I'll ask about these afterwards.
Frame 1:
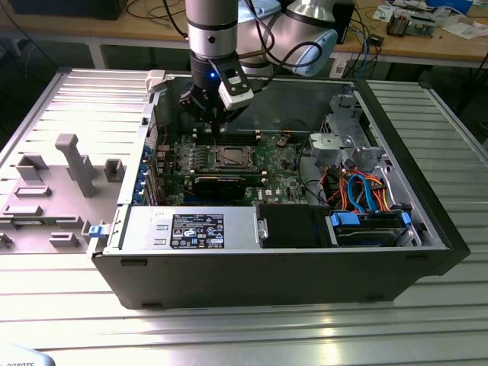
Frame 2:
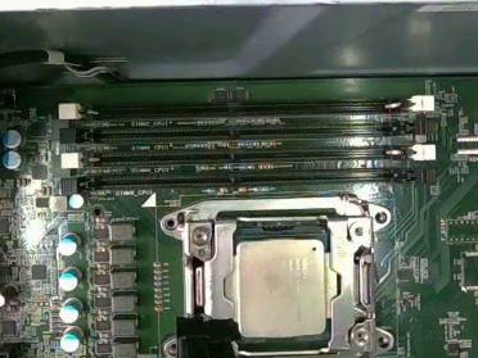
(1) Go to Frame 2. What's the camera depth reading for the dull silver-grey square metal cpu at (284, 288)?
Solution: around 21.8 centimeters
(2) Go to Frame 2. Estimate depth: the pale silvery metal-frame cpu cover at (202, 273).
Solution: around 22.0 centimeters
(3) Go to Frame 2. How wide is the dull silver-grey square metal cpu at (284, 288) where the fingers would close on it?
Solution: around 4.0 centimeters
